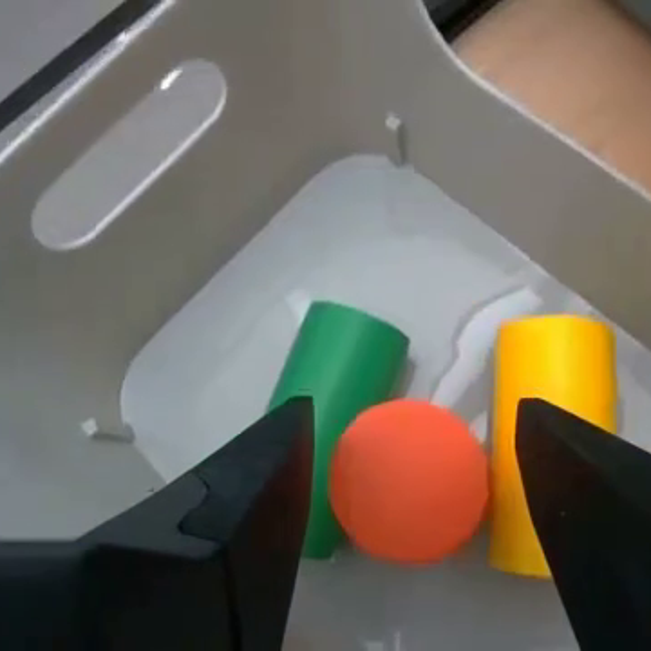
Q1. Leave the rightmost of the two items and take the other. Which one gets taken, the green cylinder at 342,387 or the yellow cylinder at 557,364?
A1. the green cylinder

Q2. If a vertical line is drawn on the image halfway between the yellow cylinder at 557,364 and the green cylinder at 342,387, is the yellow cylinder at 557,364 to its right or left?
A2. right

